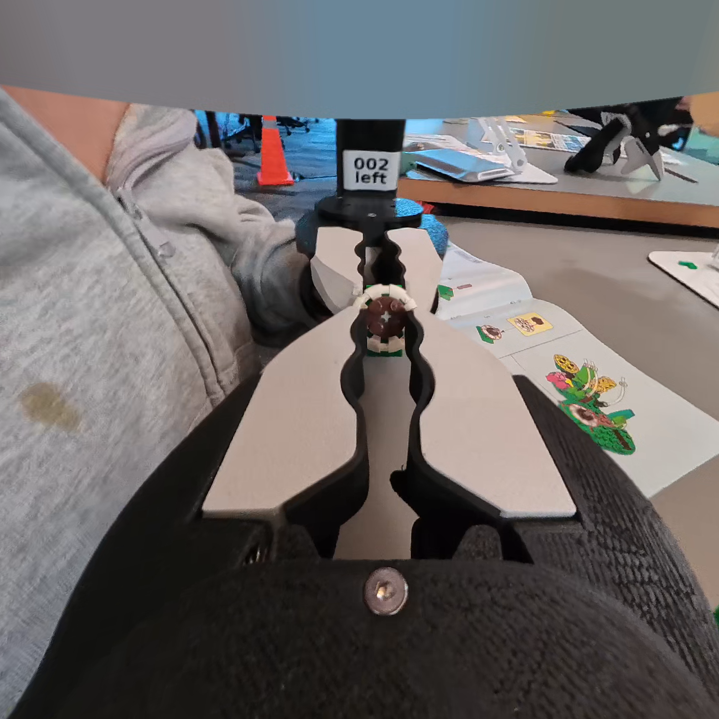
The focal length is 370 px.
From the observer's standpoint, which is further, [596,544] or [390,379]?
[390,379]

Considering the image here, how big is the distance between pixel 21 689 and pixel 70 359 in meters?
0.079

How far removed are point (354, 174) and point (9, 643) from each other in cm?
26.0

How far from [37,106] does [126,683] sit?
19.0 cm

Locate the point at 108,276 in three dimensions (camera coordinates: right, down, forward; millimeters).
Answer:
(-88, -31, 137)

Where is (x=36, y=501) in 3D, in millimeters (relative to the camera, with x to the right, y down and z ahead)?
(-81, 35, 103)

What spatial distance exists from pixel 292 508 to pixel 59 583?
0.081 m

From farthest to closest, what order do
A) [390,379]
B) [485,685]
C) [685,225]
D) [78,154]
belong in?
[685,225] > [390,379] > [78,154] > [485,685]

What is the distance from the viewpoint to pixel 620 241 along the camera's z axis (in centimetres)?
49.3

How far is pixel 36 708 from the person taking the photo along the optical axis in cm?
5.0

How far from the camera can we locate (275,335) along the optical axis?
31.2 cm

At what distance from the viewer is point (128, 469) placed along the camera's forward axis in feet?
0.417

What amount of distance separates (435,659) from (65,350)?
0.409 ft

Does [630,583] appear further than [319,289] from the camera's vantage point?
No

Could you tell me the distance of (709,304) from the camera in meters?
0.362

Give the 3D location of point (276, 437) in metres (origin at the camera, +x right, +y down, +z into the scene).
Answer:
(-0.017, 0.016, 0.081)

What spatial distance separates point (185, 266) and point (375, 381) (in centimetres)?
14.7

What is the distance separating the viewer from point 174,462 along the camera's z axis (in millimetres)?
77

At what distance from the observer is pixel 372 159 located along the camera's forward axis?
240mm

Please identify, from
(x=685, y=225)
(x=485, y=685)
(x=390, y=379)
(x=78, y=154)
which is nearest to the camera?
(x=485, y=685)

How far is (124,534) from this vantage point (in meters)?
0.066

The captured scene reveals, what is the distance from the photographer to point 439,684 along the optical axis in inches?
1.73

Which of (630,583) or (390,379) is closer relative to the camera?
(630,583)
